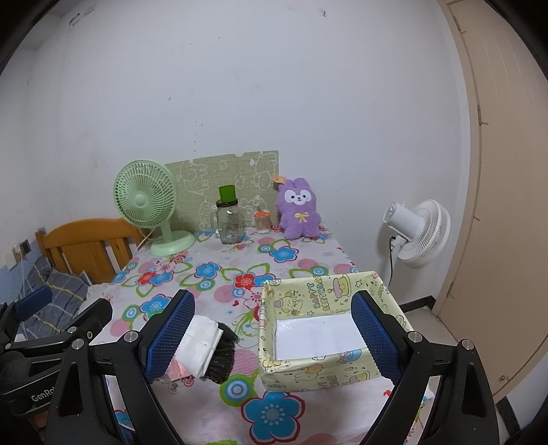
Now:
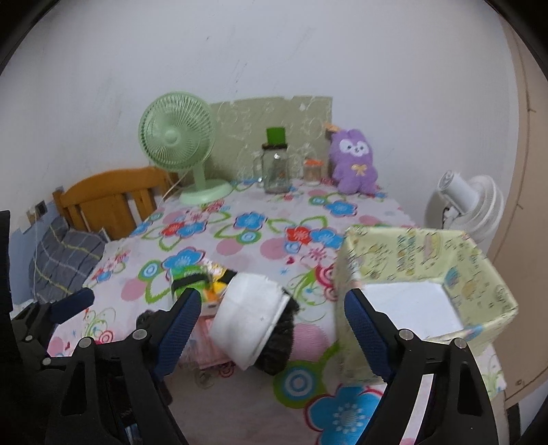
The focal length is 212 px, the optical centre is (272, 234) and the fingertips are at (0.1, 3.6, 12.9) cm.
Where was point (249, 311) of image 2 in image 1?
[197, 340]
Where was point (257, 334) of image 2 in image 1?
[203, 355]
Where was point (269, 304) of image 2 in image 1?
[209, 335]
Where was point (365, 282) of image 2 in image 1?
[288, 318]
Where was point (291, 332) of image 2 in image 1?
[232, 355]
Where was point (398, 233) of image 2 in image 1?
[307, 281]
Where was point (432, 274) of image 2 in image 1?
[348, 308]
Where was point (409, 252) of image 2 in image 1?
[320, 294]
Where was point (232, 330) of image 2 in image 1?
[188, 353]
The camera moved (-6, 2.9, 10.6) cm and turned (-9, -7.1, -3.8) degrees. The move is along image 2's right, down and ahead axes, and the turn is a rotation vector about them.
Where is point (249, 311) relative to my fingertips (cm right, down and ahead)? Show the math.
Same point in image 1: (197, 340)
Lens distortion: too large to triangulate
Depth by eye ≈ 19.3 cm
Right of the camera ≈ -2.2 cm
Down from the camera ≈ 7.4 cm
From the fingertips = (right, down, depth) − fingertips = (-2.2, 7.4, 19.3) − (0.1, 3.6, 12.9) = (-2.3, 3.8, 6.4) cm
Between the fingers? no
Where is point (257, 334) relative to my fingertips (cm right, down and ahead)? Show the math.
Same point in image 1: (203, 355)
Lens distortion: too large to triangulate
Depth by eye ≈ 17.8 cm
Right of the camera ≈ -1.4 cm
Down from the camera ≈ 9.2 cm
From the fingertips = (right, down, depth) − fingertips = (-1.4, 9.2, 17.8) − (0.1, 3.6, 12.9) = (-1.5, 5.6, 4.9) cm
Between the fingers? no
